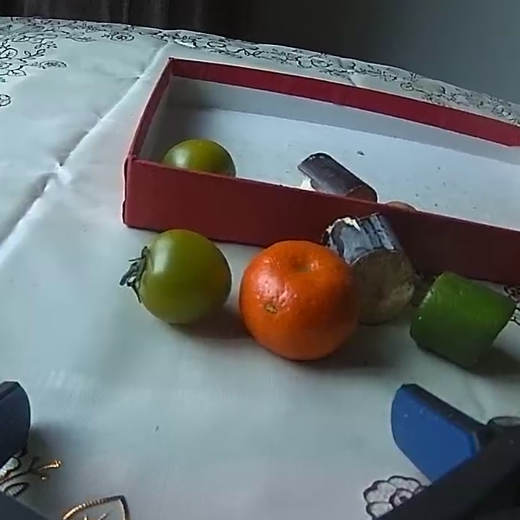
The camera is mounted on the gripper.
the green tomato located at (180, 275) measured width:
3.4 centimetres.
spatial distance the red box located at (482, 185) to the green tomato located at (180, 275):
28.1 centimetres.
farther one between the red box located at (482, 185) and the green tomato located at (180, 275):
The red box.
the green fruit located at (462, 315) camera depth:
19.4 centimetres.
